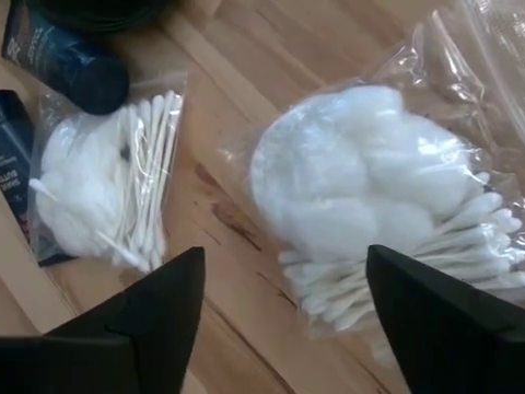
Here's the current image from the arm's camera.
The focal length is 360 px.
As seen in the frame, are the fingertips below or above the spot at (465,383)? Above.
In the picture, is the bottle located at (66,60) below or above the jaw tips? Above.
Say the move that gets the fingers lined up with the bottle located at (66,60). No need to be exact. Left: 99mm; up: 57mm.
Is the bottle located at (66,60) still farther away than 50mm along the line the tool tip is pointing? Yes.
